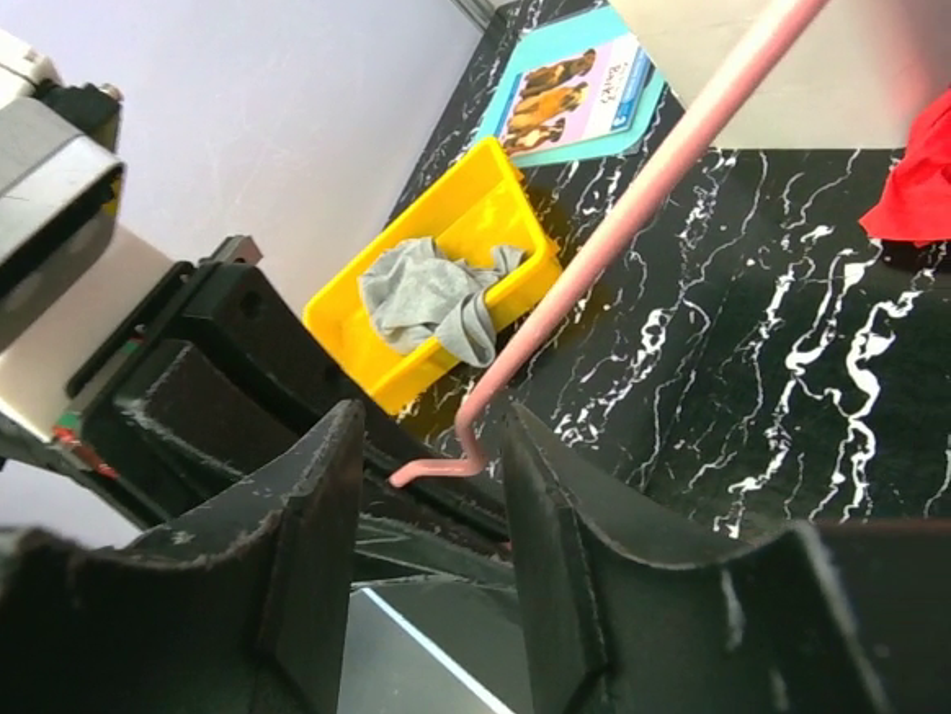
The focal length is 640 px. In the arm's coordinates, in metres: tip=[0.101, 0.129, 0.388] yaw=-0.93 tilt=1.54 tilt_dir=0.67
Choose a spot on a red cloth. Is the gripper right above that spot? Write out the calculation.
Red cloth: at (912, 213)
Where the gripper would land: (882, 655)
Gap right in the picture ≈ 0.127 m
Gap up in the picture ≈ 0.250 m
Picture right, in the arm's axes = (cos(yaw), sin(yaw)) = (cos(-0.93), sin(-0.93)) = (0.598, -0.802)
Picture up, in the arm's axes = (-sin(yaw), cos(yaw)) = (0.802, 0.598)
Move = gap right × picture right + gap up × picture up = 0.127 × (0.598, -0.802) + 0.250 × (0.802, 0.598) = (0.276, 0.048) m
Goal = tip + move = (0.101, 0.129) + (0.276, 0.048) = (0.377, 0.177) m
Distance to move = √(0.276² + 0.048²) = 0.280 m
Lined up (within 0.02 m)? 0.280 ≥ 0.02, so no
